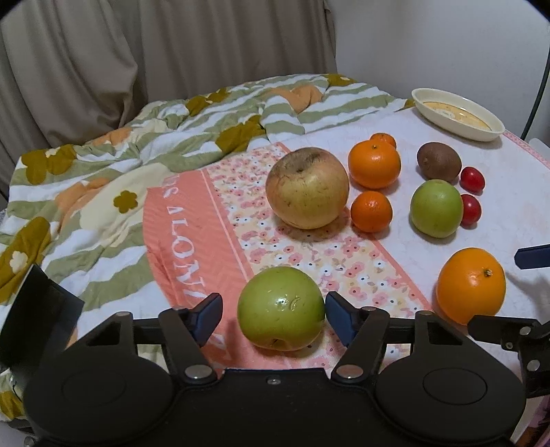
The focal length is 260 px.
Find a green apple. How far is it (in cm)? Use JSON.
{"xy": [281, 304], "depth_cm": 13.5}
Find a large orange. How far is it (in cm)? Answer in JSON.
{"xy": [373, 160], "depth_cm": 23.3}
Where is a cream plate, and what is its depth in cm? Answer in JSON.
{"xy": [459, 115], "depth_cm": 37.6}
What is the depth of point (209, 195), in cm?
27.8
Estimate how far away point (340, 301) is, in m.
0.127
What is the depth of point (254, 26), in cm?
103.4
